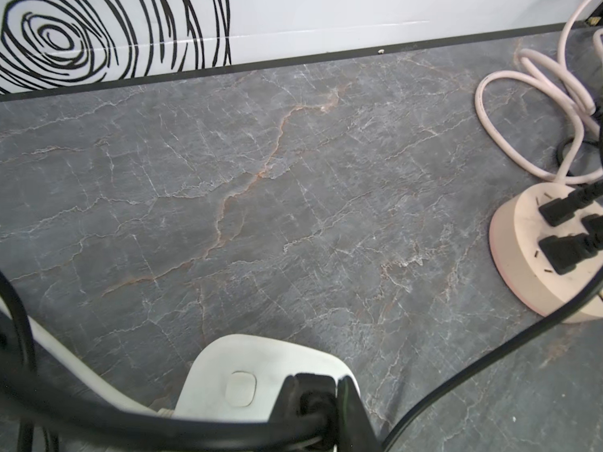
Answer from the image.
What distance is the spot at (34,345) from the camera at?
A) 35.7 centimeters
B) 8.4 centimeters
C) 4.1 centimeters
D) 17.3 centimeters
D

Does the spot at (542,198) appear closer to the camera than the spot at (469,24) in this picture?
A) No
B) Yes
B

Where along the depth axis is the spot at (94,266), counting from the camera?
A) 33.3 centimeters
B) 57.3 centimeters
C) 11.3 centimeters
D) 19.4 centimeters
D

Could you estimate how far the spot at (128,41) is from the camera?
A) 27.1 centimeters
B) 53.2 centimeters
A

Depth reading at the spot at (154,150)?
A) 43.3 centimeters
B) 146.1 centimeters
C) 79.5 centimeters
D) 23.5 centimeters
D

Camera-to-spot at (14,95) range?
A) 51.3 centimeters
B) 25.5 centimeters
C) 103.0 centimeters
B

